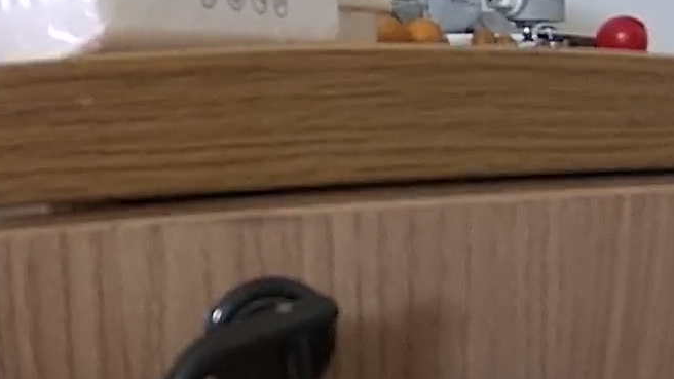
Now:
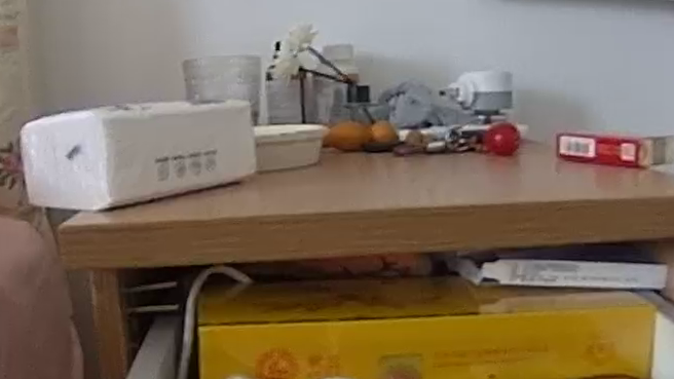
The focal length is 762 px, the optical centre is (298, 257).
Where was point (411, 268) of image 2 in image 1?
hidden
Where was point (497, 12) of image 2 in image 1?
out of view
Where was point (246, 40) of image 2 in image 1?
out of view
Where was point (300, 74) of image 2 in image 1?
out of view
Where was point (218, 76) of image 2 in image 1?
out of view
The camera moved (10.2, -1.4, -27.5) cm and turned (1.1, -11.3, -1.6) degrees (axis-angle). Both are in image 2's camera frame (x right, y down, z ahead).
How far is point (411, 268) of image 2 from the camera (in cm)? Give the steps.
In image 1: hidden, so can't triangulate
Estimated depth ~ 52.0 cm
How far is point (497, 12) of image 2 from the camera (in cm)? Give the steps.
In image 1: out of view, so can't triangulate
Estimated depth ~ 86.6 cm
